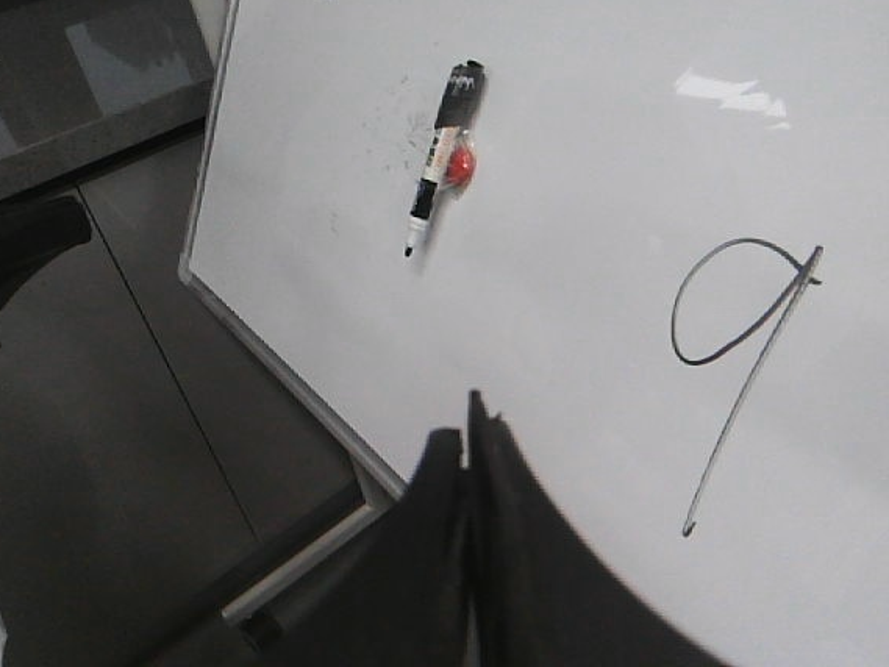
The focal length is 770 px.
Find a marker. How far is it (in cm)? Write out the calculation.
Pixel: (461, 96)
Edge pixels: (408, 255), (473, 61)
Apparent span = sqrt((473 - 408)**2 + (255 - 61)**2) = 205 px
Actual span ~ 14.7 cm
Distance from the camera = focal length * actual span / apparent span = 770 * 14.7 / 205 = 55.2 cm
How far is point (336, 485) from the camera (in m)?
1.34
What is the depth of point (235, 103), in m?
0.79
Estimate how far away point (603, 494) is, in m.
0.46
